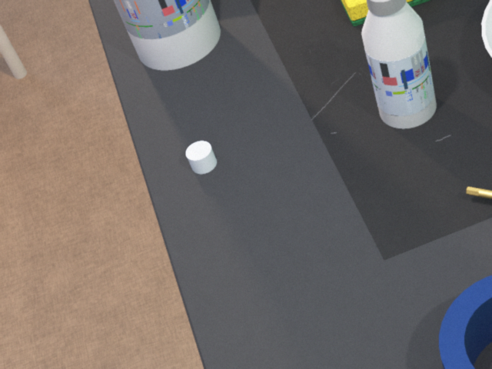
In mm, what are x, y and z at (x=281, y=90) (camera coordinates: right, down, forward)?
(33, -87, 898)

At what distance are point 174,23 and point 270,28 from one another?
0.332ft

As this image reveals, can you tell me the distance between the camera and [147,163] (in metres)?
0.879

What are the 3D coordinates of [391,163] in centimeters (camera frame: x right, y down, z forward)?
(12.0, -1.7, 80.0)

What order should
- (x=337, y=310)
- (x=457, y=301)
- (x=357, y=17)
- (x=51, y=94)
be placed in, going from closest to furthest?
(x=457, y=301), (x=337, y=310), (x=357, y=17), (x=51, y=94)

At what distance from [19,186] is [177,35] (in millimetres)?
986

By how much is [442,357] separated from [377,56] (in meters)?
0.264

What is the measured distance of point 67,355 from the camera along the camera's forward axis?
5.032 feet

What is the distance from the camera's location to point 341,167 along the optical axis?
2.661ft

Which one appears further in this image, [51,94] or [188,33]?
[51,94]

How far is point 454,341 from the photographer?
0.617 m

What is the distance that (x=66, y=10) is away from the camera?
7.240 ft

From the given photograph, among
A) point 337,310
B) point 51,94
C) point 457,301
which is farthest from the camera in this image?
point 51,94

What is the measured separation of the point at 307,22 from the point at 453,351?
0.439 metres

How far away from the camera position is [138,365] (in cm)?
148.4

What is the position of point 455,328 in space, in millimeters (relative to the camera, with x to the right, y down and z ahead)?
(134, 92, 623)

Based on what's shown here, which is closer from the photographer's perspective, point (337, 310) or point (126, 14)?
point (337, 310)

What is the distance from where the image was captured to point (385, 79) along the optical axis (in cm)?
78.7

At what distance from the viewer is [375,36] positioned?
762 millimetres

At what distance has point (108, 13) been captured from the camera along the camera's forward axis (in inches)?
41.68

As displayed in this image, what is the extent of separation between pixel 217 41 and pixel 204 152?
174 mm

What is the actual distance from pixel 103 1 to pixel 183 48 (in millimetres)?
178
